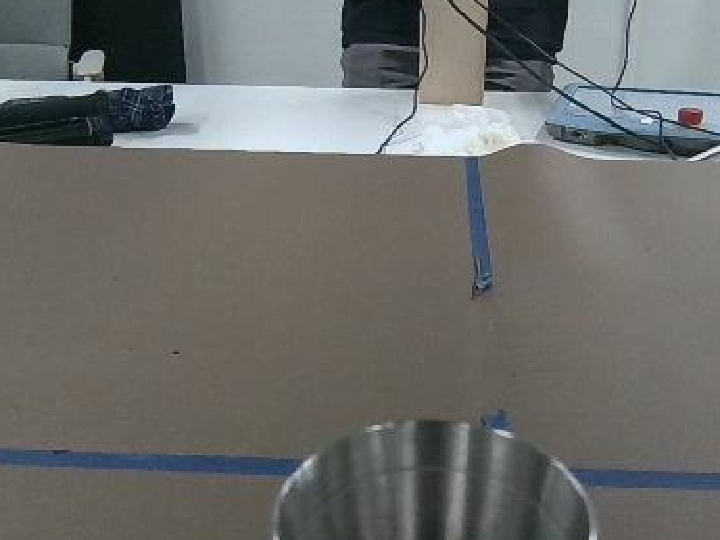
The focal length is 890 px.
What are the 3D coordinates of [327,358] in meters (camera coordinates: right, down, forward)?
(-0.015, 0.040, 0.412)

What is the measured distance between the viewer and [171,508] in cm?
31.9

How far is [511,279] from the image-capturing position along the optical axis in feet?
1.60

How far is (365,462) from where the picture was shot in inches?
6.04

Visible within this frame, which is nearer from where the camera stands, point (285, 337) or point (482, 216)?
point (285, 337)

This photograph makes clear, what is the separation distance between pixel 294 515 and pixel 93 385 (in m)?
0.27

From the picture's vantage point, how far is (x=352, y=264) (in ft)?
1.67

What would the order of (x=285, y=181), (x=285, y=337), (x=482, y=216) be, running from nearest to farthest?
(x=285, y=337)
(x=482, y=216)
(x=285, y=181)

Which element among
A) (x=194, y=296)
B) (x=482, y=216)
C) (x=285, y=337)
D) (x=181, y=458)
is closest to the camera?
(x=181, y=458)

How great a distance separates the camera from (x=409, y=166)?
674 millimetres

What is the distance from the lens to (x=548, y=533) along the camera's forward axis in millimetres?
146

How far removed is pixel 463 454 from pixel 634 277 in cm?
36.1

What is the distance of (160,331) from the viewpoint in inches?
17.22

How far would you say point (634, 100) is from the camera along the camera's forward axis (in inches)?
46.24

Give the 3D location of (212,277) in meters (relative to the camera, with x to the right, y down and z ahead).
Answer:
(-0.081, 0.004, 0.495)

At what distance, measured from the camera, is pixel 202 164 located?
68.1 cm

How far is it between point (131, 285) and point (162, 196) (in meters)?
0.14

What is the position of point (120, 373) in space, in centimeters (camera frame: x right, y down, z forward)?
(-10.5, 4.5, 40.2)

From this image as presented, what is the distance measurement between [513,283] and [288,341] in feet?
0.43

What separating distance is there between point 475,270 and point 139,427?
21.2 centimetres

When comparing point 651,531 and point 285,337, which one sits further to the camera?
point 285,337

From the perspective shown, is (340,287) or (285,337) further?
(340,287)

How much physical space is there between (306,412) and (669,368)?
0.17 m
